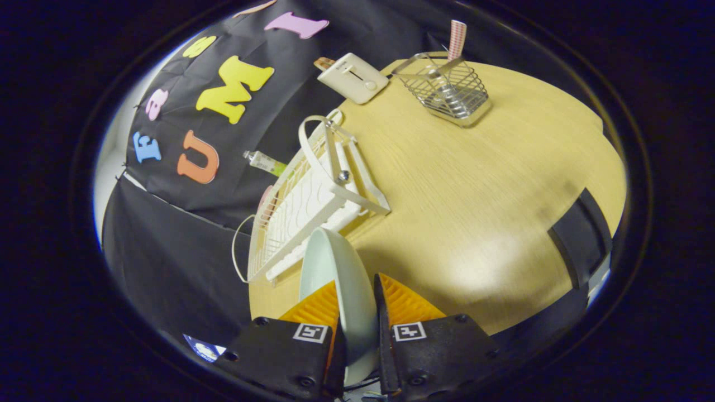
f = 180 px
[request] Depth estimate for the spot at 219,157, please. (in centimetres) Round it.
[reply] 66 centimetres, roughly.
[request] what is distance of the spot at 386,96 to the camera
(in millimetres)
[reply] Around 379 millimetres.
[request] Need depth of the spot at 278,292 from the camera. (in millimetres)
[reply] Maybe 378 millimetres.
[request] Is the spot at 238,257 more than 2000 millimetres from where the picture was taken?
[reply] No.
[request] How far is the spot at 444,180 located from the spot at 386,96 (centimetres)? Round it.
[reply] Close to 35 centimetres.
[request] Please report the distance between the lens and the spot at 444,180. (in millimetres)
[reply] 184 millimetres.
